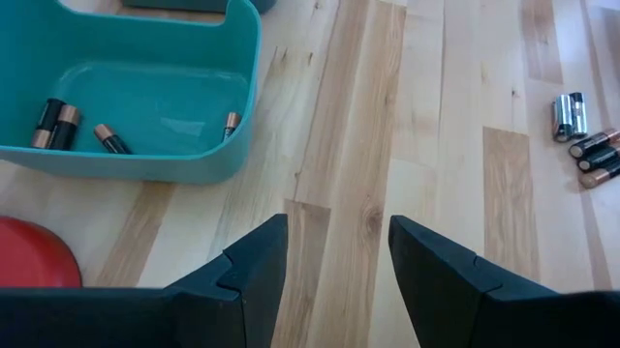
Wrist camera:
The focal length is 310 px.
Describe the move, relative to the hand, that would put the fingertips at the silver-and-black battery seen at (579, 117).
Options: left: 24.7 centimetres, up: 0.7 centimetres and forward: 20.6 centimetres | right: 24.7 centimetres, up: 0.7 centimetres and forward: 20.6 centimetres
right: 24.7 centimetres, up: 0.7 centimetres and forward: 20.6 centimetres
